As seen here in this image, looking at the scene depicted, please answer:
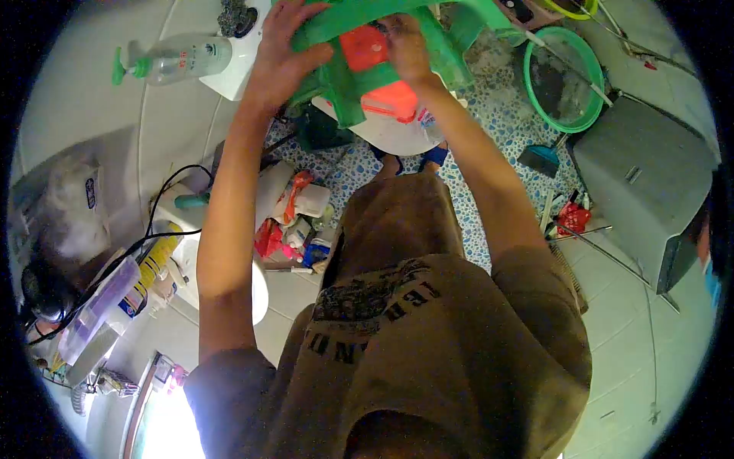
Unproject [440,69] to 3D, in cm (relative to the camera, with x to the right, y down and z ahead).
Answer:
(14.1, -30.1, 37.4)

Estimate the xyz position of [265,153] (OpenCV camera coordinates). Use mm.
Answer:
(-552, -374, 1146)

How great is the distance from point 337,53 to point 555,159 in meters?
1.323

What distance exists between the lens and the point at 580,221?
1.098 m

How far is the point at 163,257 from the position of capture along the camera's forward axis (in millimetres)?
502

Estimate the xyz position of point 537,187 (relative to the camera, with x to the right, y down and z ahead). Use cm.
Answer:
(102.4, -21.9, 114.4)

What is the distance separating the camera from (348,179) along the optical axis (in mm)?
1269

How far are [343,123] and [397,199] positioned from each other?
310mm

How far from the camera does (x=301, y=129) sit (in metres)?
1.085

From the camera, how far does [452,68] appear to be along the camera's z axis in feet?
1.221

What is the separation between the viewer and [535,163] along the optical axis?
105.2cm

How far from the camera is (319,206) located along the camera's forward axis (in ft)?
3.937

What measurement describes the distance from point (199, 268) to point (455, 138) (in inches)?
14.88

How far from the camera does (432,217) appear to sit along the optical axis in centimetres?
60.0

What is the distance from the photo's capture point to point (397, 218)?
0.610 m
